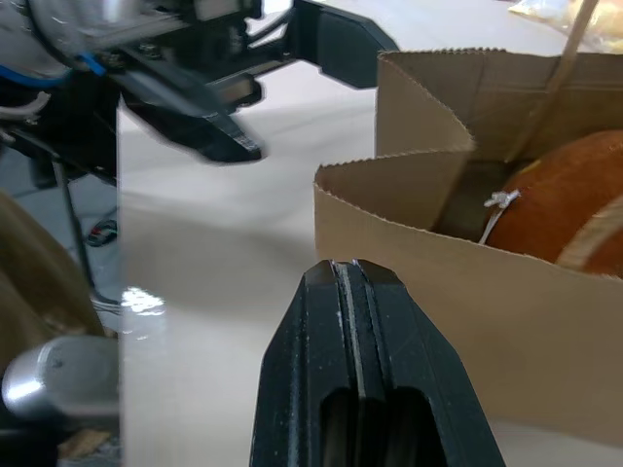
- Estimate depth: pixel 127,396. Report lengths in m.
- Around 0.196m.
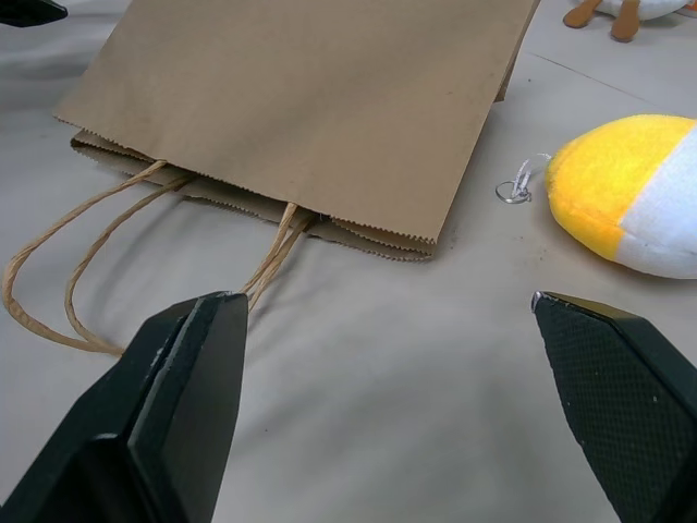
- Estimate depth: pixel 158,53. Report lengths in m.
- Around 0.215m.
